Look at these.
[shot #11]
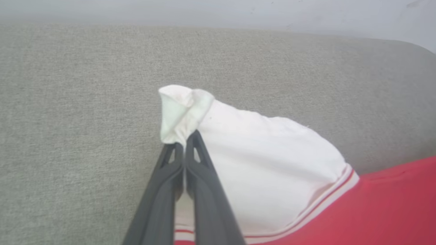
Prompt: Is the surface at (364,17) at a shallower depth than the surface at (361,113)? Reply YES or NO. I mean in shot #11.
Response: NO.

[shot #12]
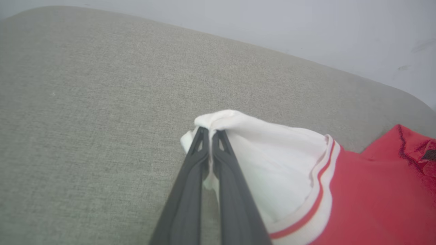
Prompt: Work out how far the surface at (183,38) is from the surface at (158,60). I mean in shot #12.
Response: 9.8 cm.

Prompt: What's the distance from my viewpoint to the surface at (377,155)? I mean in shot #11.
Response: 29.2 cm.

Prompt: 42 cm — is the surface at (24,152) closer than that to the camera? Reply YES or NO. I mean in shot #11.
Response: YES.

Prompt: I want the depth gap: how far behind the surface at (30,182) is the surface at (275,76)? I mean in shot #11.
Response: 15.1 cm.

